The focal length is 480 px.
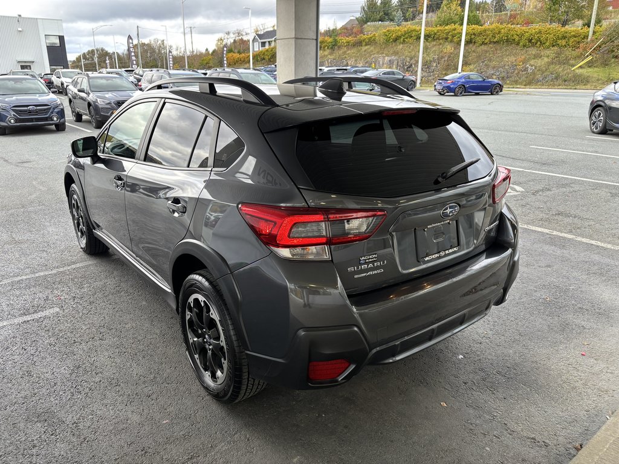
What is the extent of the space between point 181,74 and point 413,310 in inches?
974

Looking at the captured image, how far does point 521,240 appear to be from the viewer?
536 centimetres

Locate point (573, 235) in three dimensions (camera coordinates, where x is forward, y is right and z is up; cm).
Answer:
(547, 299, -4)

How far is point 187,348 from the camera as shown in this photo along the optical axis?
3031 millimetres

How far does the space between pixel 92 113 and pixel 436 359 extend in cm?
1452

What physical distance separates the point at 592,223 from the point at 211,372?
5.13 metres

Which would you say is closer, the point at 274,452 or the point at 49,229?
the point at 274,452

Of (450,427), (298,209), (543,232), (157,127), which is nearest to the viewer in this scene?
(298,209)

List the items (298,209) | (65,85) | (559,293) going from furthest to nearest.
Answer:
(65,85) → (559,293) → (298,209)

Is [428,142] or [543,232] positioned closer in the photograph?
[428,142]

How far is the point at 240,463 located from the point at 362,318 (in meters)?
0.95

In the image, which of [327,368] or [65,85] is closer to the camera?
[327,368]

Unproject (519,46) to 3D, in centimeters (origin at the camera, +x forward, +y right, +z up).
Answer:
(4775, 2074, 1830)

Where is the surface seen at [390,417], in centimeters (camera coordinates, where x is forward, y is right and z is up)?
(269, 45, -103)

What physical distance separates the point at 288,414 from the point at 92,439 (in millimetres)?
1033

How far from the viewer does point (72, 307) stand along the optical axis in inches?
156

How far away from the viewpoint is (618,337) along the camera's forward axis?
3.46 metres

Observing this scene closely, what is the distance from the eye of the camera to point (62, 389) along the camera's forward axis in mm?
2924

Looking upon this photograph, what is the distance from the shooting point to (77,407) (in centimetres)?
276

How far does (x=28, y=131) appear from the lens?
50.3 ft

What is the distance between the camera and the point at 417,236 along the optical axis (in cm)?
244

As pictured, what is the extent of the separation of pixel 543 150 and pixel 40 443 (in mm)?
10839

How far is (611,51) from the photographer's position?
140ft
